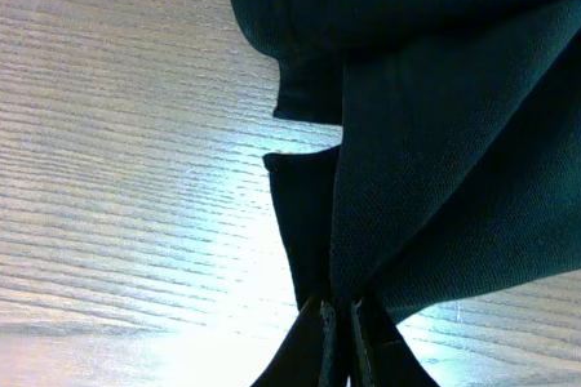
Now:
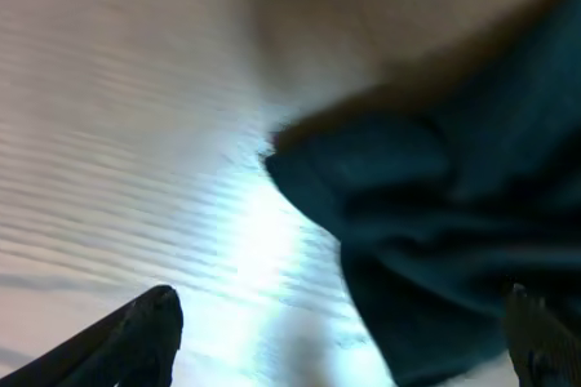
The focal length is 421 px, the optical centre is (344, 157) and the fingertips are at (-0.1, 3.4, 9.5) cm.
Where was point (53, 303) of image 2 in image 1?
[69, 347]
